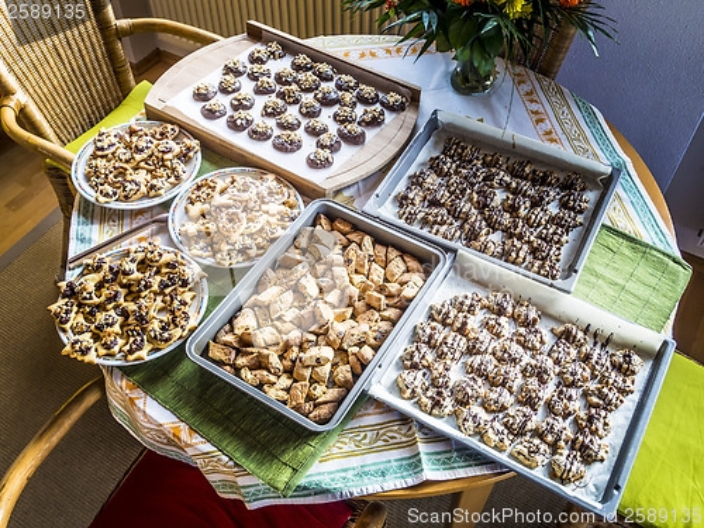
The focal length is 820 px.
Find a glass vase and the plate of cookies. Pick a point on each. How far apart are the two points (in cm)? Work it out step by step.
Glass vase: pixel (472, 79), depth: about 166.2 cm
Plate of cookies: pixel (130, 304), depth: about 129.9 cm
Difference in the image plane: about 73.9 cm
Depth difference = 166.2 - 129.9 = 36.3 cm
Distance = sqrt(difference in the image plane^2 + depth difference^2) = sqrt(73.9^2 + 36.3^2) = 82.3 cm
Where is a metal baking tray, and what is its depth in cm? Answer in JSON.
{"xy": [552, 313], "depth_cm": 132.3}
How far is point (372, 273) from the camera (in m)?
1.33
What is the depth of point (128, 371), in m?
1.26
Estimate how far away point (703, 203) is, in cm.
203.3
